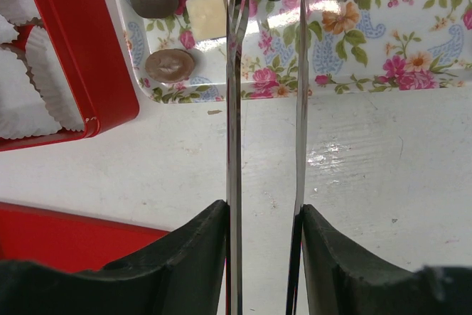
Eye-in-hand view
To push the flowered tray at [390, 44] off the farther of the photo's left and right edges, which side of it do I poke, right or left?
Answer:
right
If the wrist turned the camera away from the flowered tray at [390, 44], would it be turning right or left?
Answer:
left
